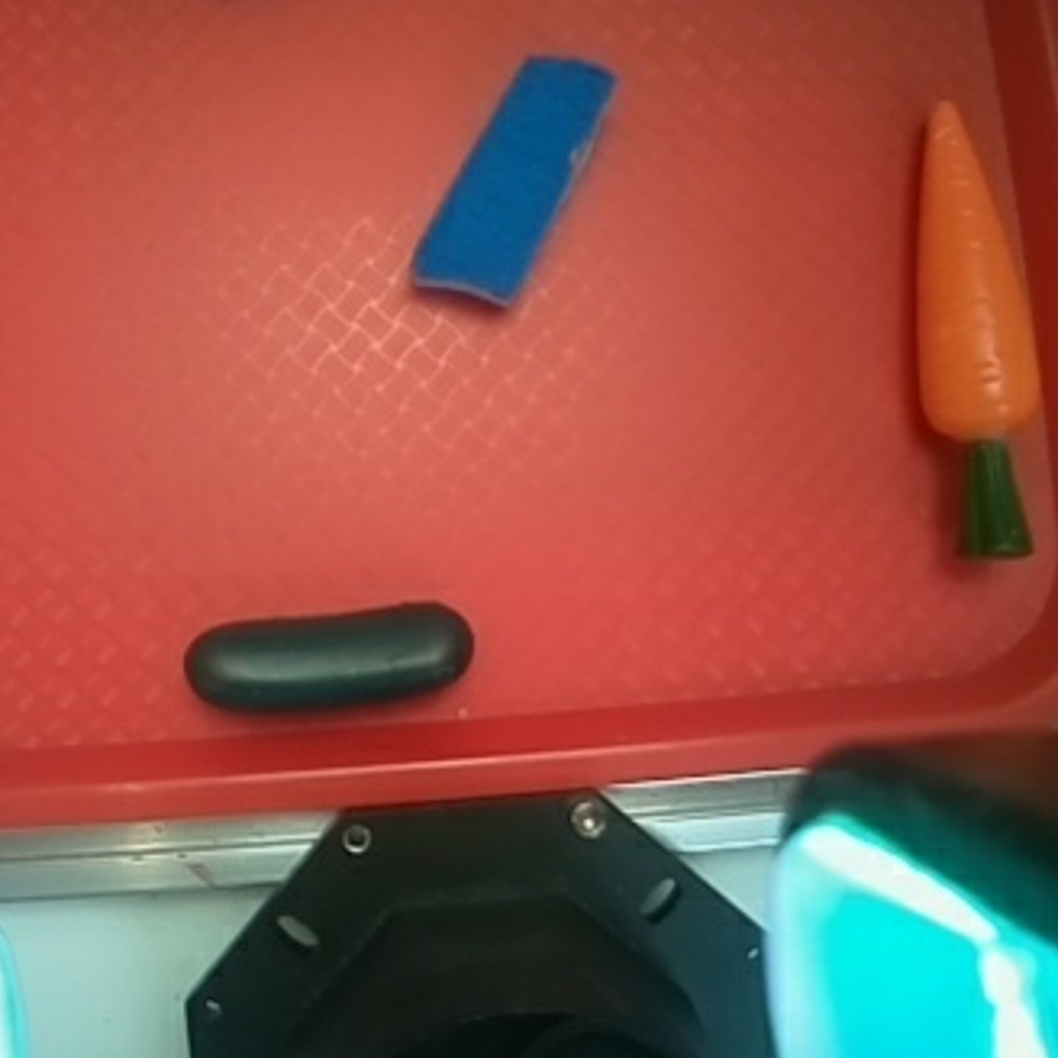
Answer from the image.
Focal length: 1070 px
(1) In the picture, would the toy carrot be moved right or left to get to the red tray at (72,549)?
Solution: Left.
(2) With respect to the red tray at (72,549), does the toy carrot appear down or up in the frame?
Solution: Up.
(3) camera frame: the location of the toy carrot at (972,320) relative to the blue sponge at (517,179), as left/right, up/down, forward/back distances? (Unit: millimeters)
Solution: Right by 119 mm, then down by 39 mm, then back by 10 mm.
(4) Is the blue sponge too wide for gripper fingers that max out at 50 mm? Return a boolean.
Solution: False
